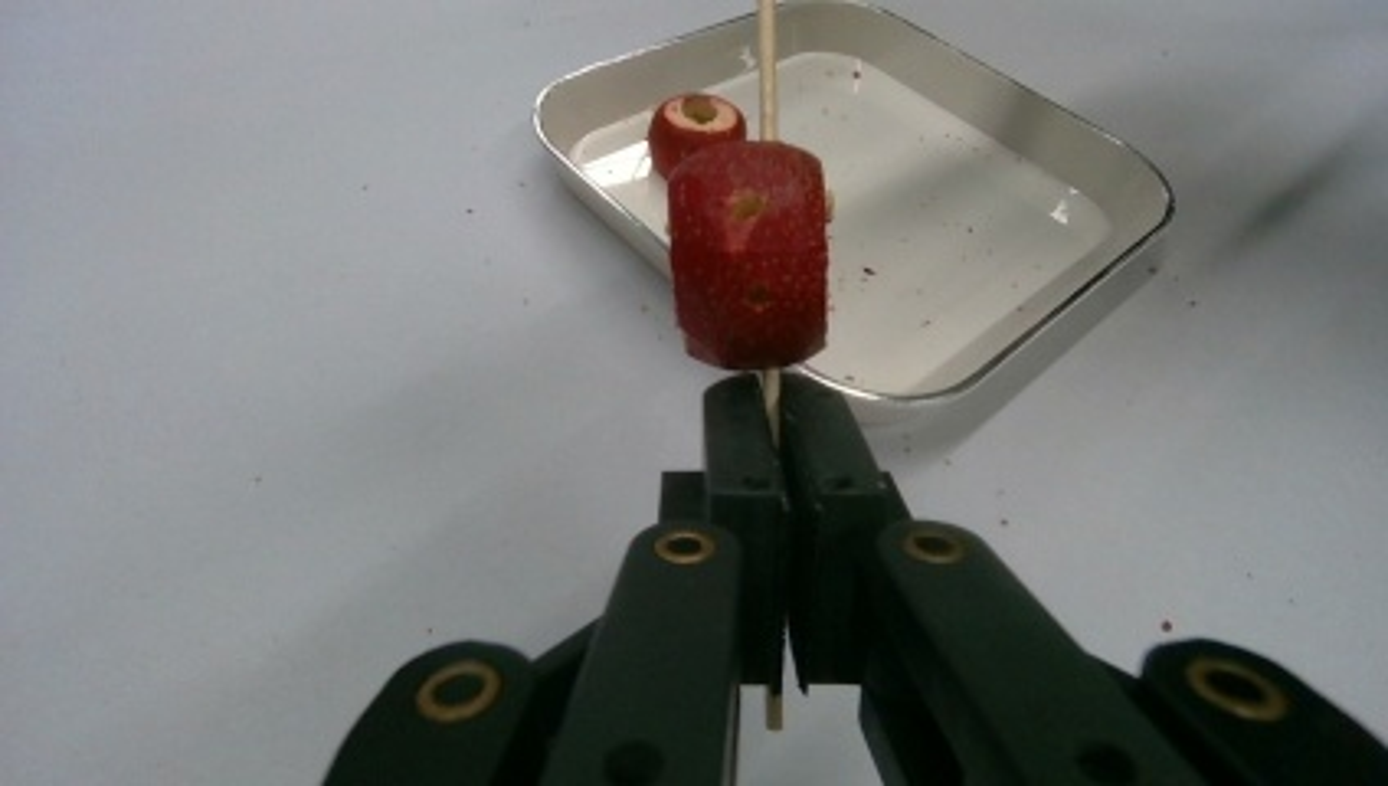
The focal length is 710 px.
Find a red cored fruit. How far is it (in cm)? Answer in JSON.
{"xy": [748, 240], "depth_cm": 7.3}
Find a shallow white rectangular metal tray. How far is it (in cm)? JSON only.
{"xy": [1000, 204], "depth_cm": 22.3}
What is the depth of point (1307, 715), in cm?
5.1
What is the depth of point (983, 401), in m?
0.176
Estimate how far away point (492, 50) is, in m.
0.255
